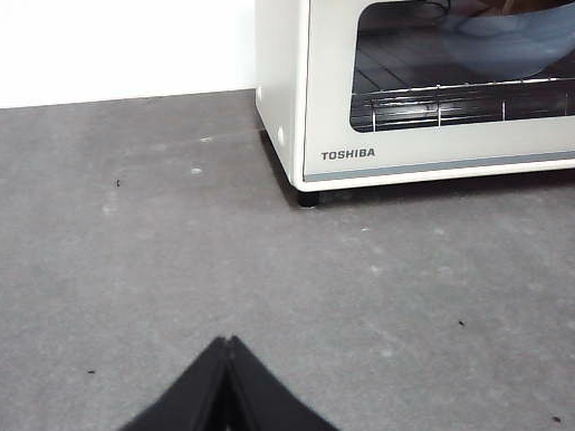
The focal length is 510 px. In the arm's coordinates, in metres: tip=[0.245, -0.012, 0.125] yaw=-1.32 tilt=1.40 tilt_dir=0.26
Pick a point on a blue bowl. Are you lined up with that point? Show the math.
Blue bowl: pixel (546, 40)
Where the gripper would land, going straight down: below the picture
Offset right in the picture ~ 0.225 m
Offset up in the picture ~ 0.294 m
Picture right, in the arm's axes = (cos(yaw), sin(yaw)) = (cos(-1.32), sin(-1.32)) = (0.248, -0.969)
Picture up, in the arm's axes = (-sin(yaw), cos(yaw)) = (0.969, 0.248)
Move = offset right * picture right + offset up * picture up = 0.225 * (0.248, -0.969) + 0.294 * (0.969, 0.248) = (0.341, -0.145) m
New position = tip + move = (0.245, -0.012) + (0.341, -0.145) = (0.586, -0.157) m
Length of the move = sqrt(0.341**2 + (-0.145)**2) = 0.371 m
Lined up (within 0.02 m)? 0.371 >= 0.02, so no
